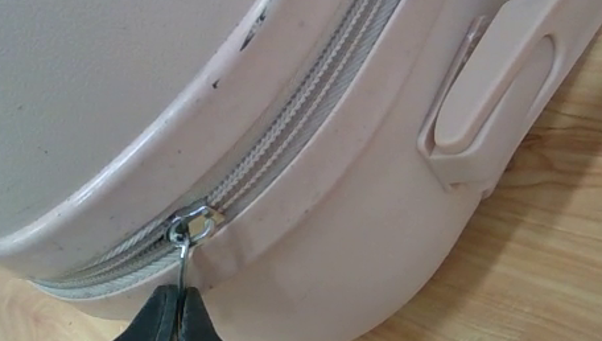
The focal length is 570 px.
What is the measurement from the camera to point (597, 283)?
0.642ft

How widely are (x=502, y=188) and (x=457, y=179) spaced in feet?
0.227

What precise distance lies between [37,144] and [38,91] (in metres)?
0.013

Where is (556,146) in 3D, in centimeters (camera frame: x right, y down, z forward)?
(9.3, -0.8, 23.2)

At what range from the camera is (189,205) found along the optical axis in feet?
0.454

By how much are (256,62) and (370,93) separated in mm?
31

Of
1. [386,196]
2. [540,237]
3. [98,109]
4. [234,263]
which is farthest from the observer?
[540,237]

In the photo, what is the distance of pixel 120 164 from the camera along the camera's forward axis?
0.126 m

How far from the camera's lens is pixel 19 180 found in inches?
5.08

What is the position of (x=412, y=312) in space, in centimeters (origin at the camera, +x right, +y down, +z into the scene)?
(4.2, 5.5, 22.3)

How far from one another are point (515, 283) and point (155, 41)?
6.05 inches

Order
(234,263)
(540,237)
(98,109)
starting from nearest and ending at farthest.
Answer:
(98,109) < (234,263) < (540,237)

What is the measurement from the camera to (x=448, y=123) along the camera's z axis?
16.1cm

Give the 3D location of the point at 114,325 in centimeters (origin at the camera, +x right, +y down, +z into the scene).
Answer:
(-11.1, 9.3, 32.1)

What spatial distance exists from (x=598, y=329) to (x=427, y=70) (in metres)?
0.099

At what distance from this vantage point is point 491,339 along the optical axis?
20.2 cm

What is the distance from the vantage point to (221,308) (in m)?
0.170

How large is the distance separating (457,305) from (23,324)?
317 mm

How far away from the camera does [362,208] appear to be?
0.554 feet

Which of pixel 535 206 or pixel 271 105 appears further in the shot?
pixel 535 206

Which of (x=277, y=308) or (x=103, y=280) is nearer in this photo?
(x=103, y=280)

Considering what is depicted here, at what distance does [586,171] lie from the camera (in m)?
0.220
